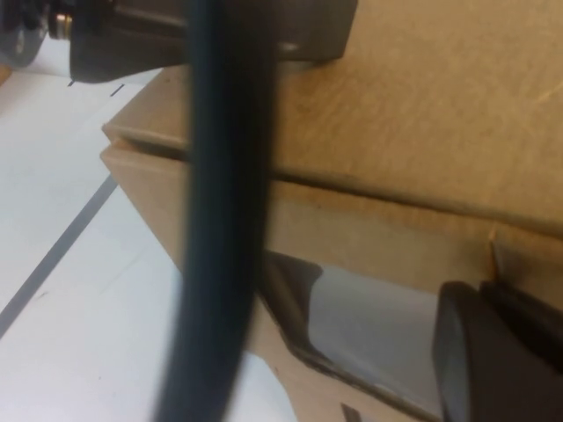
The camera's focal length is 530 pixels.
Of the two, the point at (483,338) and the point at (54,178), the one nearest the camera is the point at (483,338).
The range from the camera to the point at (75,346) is 0.527m.
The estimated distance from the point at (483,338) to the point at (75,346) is 0.518m.
